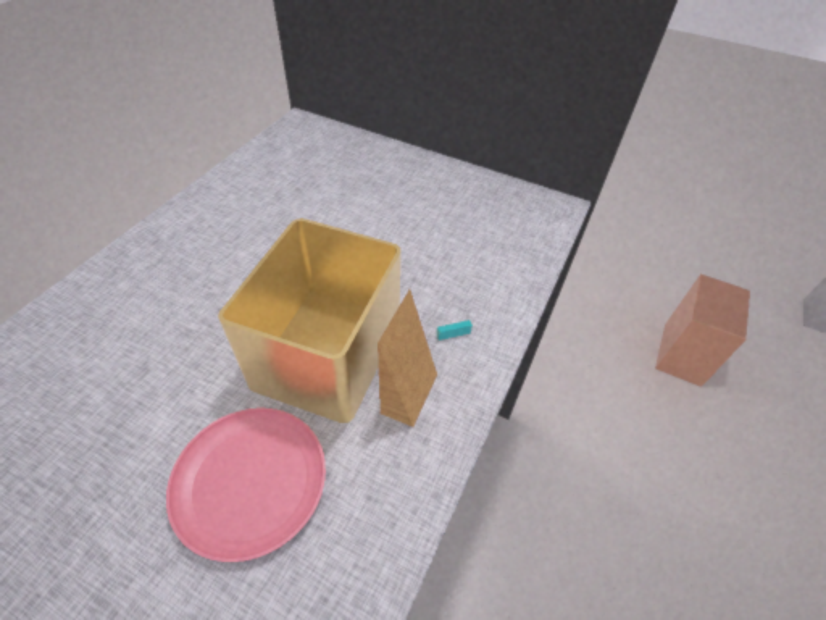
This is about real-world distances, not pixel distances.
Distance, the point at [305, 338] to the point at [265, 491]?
~23.2 cm
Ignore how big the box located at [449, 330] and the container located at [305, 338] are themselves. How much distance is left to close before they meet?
~6.1 cm
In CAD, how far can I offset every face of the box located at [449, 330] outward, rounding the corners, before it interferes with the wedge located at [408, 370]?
~5.7 cm
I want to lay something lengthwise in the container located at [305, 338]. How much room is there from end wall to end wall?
~19.0 cm
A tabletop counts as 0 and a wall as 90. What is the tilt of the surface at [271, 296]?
~90 deg
